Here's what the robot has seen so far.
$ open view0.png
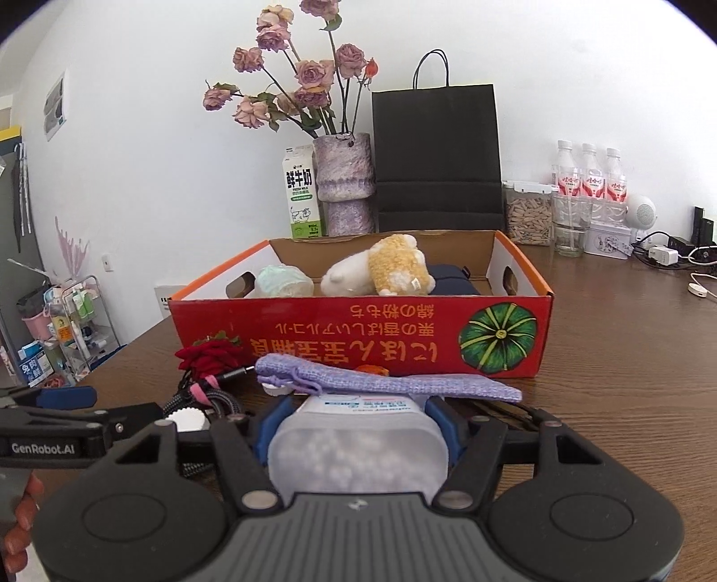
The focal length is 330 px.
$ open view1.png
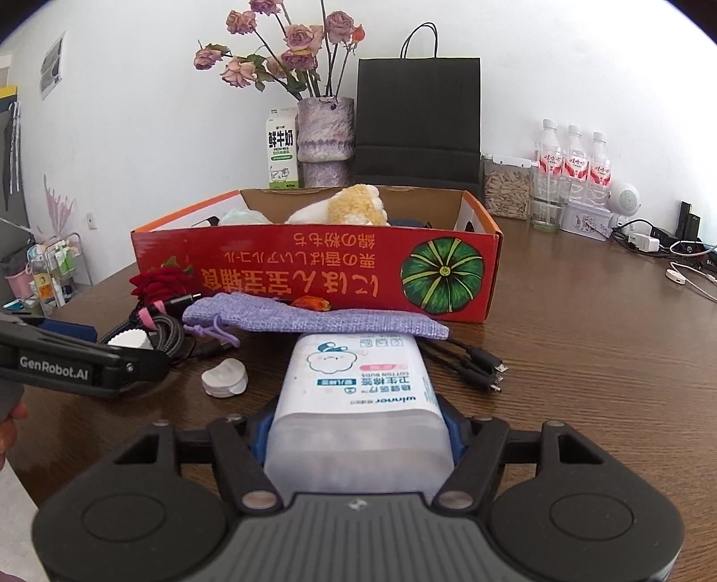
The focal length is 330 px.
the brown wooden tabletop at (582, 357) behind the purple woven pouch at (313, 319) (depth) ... 3.9 centimeters.
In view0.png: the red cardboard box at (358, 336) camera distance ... 24.9 centimeters.
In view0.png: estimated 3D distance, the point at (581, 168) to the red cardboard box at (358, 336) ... 65.5 centimeters.
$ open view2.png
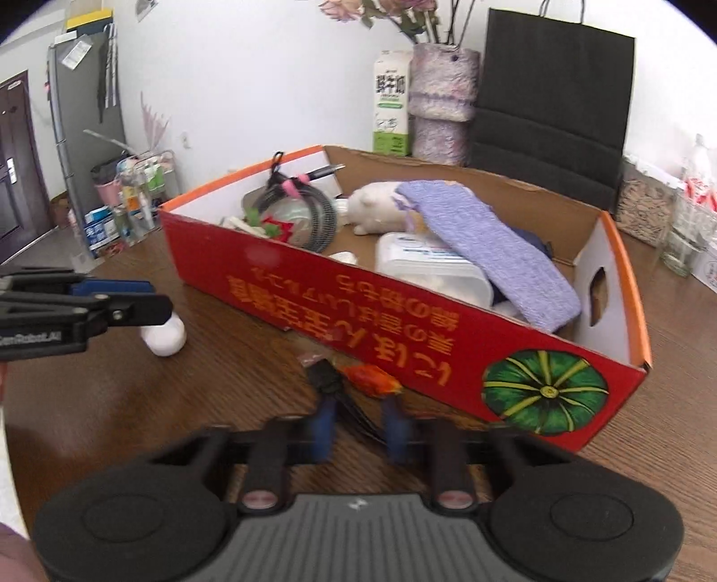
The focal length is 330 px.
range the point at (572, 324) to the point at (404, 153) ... 52.6 centimeters.
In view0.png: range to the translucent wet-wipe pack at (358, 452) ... 9.3 centimeters.
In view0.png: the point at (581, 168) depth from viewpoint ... 53.9 centimeters.
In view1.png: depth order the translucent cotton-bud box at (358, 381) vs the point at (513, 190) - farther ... The point at (513, 190).
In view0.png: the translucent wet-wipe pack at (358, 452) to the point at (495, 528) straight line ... 5.3 centimeters.
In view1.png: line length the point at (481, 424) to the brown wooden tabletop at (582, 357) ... 16.9 centimeters.
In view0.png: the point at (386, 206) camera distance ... 65.7 centimeters.
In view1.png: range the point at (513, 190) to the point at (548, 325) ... 44.0 centimeters.
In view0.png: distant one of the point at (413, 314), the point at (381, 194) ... The point at (381, 194).
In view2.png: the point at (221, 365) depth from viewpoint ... 19.8 centimeters.
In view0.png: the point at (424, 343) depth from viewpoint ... 24.1 centimeters.
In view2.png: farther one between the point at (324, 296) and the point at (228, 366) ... The point at (228, 366).
